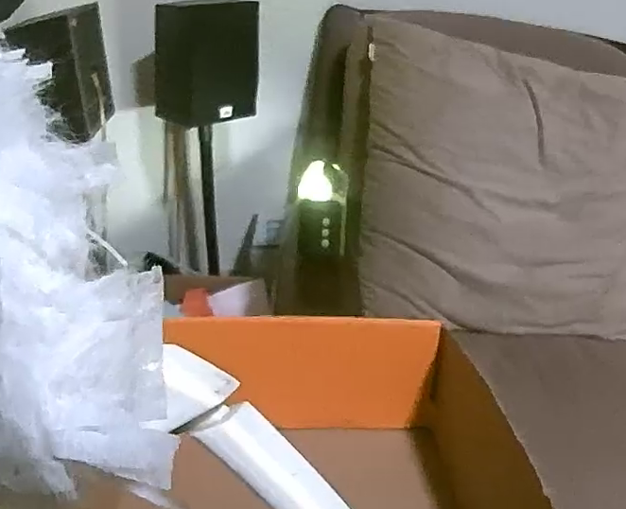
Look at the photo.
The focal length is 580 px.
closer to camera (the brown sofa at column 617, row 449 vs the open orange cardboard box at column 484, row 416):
The open orange cardboard box.
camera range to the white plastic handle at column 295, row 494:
0.086m.
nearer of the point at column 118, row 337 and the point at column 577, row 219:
The point at column 118, row 337.
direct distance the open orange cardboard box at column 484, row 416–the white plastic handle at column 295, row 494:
0.288m.
